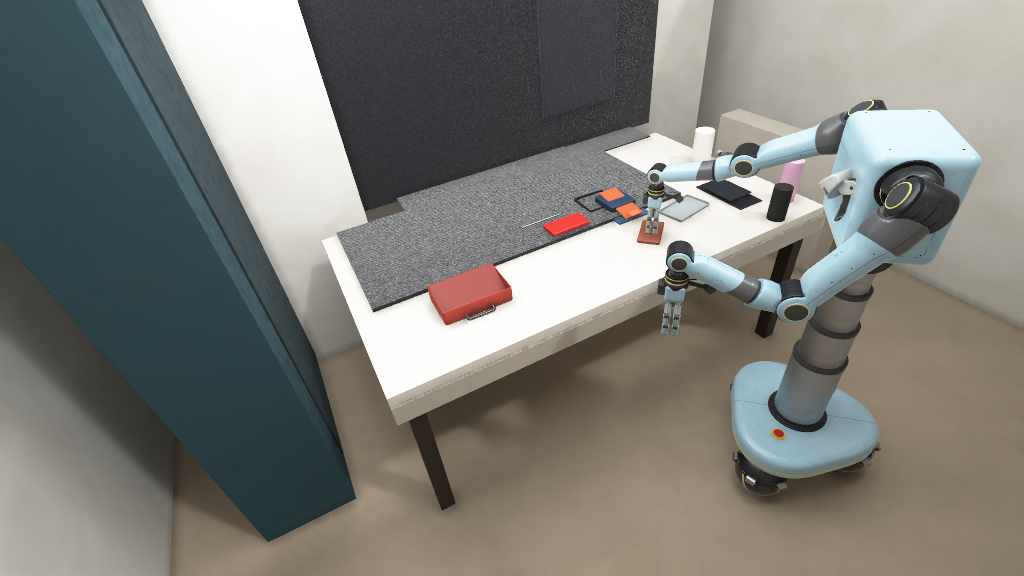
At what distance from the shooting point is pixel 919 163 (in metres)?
1.086

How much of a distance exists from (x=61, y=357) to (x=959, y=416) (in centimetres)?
347.4

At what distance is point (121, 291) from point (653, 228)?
67.23 inches

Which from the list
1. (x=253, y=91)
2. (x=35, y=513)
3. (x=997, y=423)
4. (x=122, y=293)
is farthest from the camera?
(x=997, y=423)

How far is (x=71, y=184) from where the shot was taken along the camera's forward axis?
3.428 feet

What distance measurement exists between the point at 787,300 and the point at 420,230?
1456 millimetres

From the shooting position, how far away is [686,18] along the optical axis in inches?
113.42

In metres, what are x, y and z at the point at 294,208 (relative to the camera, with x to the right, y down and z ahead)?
(-0.965, -0.353, 2.181)

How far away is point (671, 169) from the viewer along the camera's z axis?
1.813 meters

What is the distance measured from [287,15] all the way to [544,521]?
2115 millimetres

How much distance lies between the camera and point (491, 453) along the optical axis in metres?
2.124

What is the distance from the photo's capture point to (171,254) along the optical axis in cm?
120.8

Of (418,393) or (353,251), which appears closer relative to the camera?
(418,393)

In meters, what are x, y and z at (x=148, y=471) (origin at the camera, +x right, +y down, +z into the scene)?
(-1.471, 0.743, 1.991)

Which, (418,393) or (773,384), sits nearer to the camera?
(418,393)

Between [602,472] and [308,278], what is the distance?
1.620 meters

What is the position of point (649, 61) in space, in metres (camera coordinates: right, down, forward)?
(0.755, -1.244, 2.700)

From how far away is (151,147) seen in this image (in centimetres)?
107.6

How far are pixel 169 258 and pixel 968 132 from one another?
127.60 inches

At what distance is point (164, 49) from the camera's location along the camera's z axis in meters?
1.660

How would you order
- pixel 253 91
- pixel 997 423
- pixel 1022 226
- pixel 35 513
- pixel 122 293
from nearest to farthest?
pixel 122 293, pixel 35 513, pixel 253 91, pixel 997 423, pixel 1022 226

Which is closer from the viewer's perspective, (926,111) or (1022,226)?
(926,111)

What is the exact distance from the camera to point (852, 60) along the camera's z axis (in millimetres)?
2634
